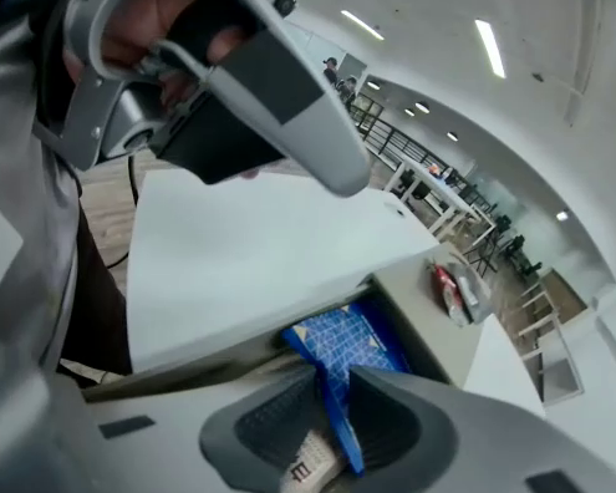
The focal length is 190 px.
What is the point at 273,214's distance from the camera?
10.21 inches

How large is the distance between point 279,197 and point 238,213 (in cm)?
8.1

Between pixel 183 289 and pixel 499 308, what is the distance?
146.54 inches

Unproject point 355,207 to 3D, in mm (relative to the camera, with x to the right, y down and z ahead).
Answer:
(93, -80, 370)

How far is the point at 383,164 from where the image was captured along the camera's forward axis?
4.579m

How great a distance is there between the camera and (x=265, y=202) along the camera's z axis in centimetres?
27.3

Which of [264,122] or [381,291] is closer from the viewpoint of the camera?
[264,122]

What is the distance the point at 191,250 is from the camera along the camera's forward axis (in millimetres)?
173

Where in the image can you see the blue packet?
(349, 338)

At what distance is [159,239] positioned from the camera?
6.60 inches

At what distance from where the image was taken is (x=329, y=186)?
8.2 cm

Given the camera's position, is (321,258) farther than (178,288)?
Yes

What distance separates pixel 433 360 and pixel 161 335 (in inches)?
7.76

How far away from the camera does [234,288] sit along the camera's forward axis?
0.164 metres

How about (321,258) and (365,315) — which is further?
(321,258)

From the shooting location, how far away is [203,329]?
12.8 cm

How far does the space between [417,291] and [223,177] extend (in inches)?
6.52

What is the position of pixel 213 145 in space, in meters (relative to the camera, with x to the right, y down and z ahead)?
(-0.051, -0.055, 0.093)
